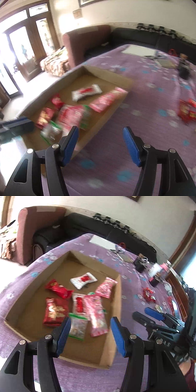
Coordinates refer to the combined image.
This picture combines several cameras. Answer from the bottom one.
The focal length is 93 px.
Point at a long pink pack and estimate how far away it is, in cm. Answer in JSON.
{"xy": [96, 315], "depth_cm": 20.0}
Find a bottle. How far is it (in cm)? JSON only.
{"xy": [166, 266], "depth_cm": 54.0}
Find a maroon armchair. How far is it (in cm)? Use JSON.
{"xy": [35, 229], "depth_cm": 86.7}
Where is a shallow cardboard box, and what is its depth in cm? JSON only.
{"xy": [118, 301], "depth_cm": 24.1}
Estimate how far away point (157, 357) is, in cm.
4.6
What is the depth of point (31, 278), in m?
0.210
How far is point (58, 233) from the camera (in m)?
1.140
